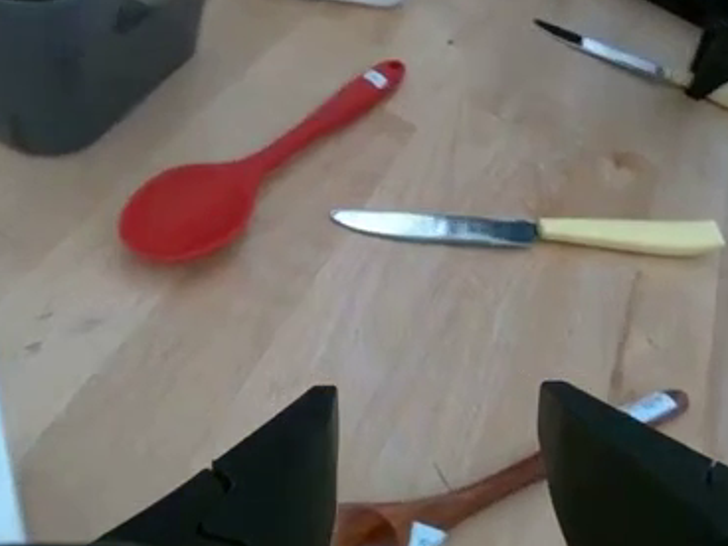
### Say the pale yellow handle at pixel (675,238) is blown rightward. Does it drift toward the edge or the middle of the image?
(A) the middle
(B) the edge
B

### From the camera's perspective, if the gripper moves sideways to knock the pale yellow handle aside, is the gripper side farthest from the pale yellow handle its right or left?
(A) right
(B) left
B

